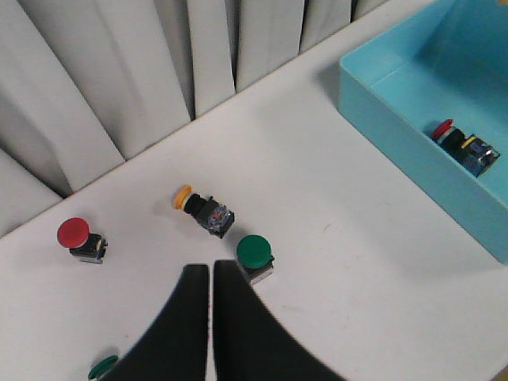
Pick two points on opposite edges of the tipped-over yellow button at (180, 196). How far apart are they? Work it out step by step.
Real span ≈ 3.4 cm
Edges: (174, 208), (187, 185)
Span in the image = sqrt((187 - 174)^2 + (208 - 185)^2) = 26 px
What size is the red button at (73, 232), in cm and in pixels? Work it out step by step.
Real span ≈ 3.7 cm
Edges: (57, 232), (88, 232)
Span in the image = 88 - 57 = 31 px
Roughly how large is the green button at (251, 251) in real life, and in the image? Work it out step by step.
Real span ≈ 3.8 cm
Edges: (237, 251), (270, 251)
Span in the image = 270 - 237 = 33 px
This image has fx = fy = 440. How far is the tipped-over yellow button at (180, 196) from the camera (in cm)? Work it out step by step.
Distance from the camera = focal length * real span / span in the image = 440 * 3.4 / 26 = 57.5 cm
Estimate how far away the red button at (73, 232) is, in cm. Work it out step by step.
Distance from the camera = focal length * real span / span in the image = 440 * 3.7 / 31 = 52.5 cm
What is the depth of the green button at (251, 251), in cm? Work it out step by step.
Distance from the camera = focal length * real span / span in the image = 440 * 3.8 / 33 = 50.7 cm
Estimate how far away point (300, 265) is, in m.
0.549
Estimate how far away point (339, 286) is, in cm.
53.0
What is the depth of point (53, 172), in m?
0.592
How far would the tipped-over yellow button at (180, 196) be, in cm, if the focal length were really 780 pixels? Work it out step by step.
Distance from the camera = focal length * real span / span in the image = 780 * 3.4 / 26 = 102.0 cm
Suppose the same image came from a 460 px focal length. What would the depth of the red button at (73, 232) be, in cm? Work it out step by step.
Distance from the camera = focal length * real span / span in the image = 460 * 3.7 / 31 = 54.9 cm
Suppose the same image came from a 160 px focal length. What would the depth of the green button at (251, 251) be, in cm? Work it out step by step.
Distance from the camera = focal length * real span / span in the image = 160 * 3.8 / 33 = 18.4 cm
